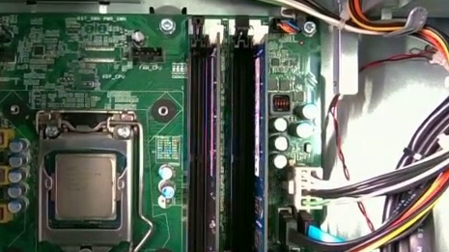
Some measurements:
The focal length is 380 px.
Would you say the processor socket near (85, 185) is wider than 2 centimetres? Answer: yes
